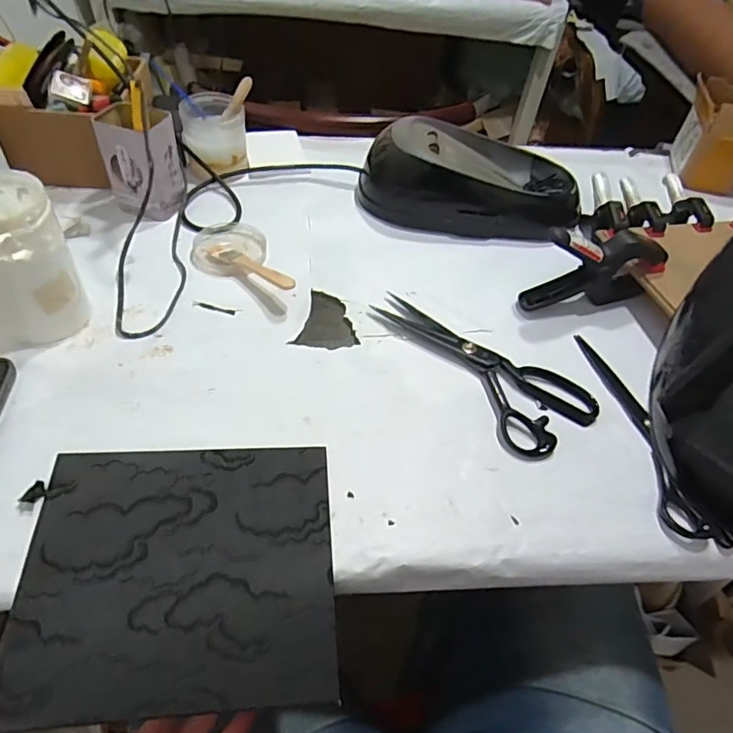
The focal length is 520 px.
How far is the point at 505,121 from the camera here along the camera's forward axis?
190.6 centimetres

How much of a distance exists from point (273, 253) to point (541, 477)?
398 mm

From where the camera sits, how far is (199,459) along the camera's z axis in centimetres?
44.7

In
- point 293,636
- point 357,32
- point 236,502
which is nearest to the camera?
point 293,636

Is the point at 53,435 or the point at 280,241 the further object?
the point at 280,241

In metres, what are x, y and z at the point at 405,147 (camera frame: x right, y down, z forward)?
(0.050, -0.280, 0.667)

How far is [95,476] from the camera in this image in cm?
42.6

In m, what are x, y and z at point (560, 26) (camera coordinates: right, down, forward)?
(0.572, -1.001, 1.540)

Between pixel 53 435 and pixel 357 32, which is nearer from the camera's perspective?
pixel 53 435

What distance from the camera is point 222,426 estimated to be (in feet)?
1.542

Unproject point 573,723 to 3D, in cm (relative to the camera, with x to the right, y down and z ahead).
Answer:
(18.4, 31.7, 46.4)

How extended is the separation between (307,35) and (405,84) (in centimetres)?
41.0

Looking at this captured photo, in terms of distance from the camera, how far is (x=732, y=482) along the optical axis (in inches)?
6.29

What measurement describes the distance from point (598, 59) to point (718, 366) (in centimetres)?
225.9

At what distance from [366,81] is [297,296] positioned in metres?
1.792

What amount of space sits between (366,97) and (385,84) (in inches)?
3.47

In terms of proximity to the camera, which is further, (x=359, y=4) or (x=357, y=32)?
(x=357, y=32)

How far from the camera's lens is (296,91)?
2.088 metres

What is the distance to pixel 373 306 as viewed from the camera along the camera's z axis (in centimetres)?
59.1

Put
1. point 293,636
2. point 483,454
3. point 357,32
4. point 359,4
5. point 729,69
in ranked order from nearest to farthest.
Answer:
point 293,636
point 483,454
point 729,69
point 359,4
point 357,32

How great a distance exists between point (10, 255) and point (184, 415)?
195 mm

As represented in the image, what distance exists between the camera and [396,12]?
4.806ft

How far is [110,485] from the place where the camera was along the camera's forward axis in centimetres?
42.2
